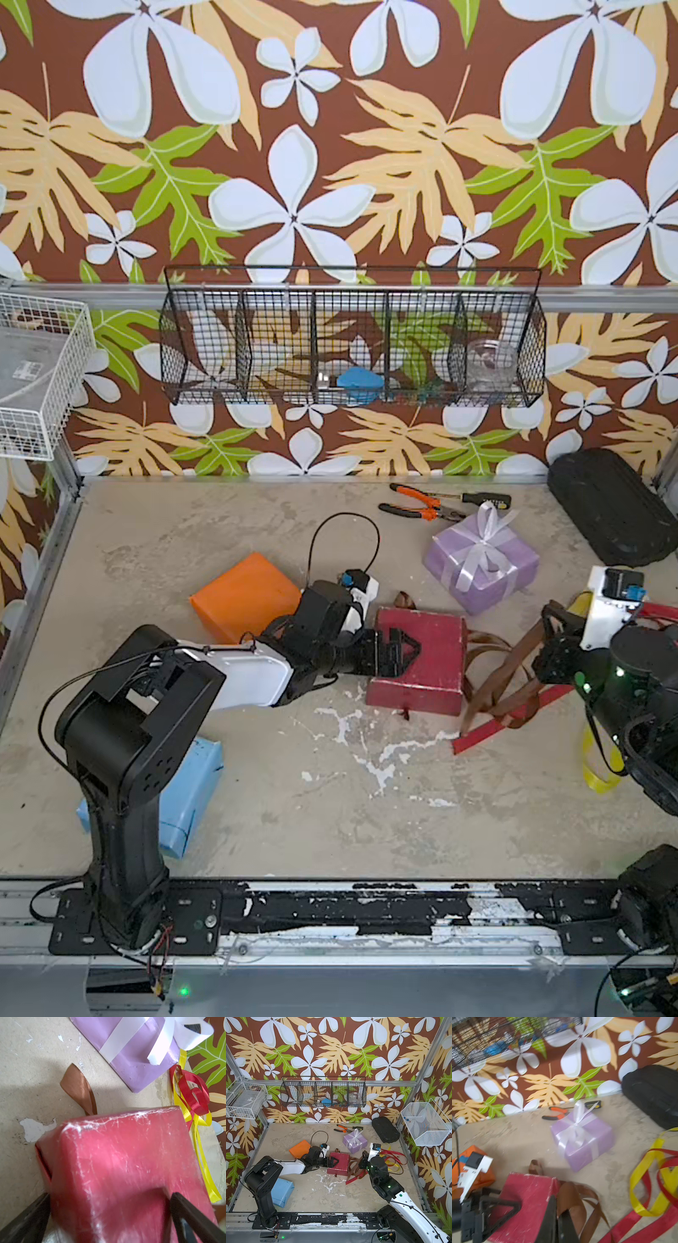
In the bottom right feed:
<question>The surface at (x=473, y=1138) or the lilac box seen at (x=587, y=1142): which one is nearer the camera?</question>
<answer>Going with the lilac box seen at (x=587, y=1142).</answer>
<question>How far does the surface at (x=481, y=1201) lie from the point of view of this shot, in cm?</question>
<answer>Estimated at 21.2 centimetres.</answer>
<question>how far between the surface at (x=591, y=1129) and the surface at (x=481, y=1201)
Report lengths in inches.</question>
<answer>It's about 10.9 inches.</answer>
